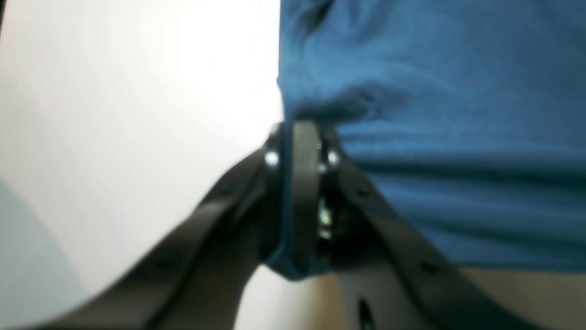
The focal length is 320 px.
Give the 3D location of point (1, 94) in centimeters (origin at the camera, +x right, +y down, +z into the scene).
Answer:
(-24.8, -6.0, 27.4)

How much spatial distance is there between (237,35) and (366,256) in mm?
233

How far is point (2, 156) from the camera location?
0.27m

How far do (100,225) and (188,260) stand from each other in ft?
0.75

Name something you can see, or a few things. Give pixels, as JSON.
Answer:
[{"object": "fabric", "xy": [473, 93]}]

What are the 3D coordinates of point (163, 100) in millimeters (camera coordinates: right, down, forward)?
(-104, -52, 261)

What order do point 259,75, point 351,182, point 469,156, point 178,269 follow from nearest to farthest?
point 178,269
point 351,182
point 469,156
point 259,75

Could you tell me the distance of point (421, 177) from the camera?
0.19 meters

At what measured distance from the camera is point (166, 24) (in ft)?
0.89

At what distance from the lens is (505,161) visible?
0.18 meters

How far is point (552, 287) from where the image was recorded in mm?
200

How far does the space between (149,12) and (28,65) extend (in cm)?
11.3

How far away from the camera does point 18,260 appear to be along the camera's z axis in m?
0.25

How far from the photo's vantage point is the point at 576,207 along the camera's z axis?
0.585 ft

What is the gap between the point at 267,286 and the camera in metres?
0.23

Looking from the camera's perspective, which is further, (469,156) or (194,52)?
(194,52)

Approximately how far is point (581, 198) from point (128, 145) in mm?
305
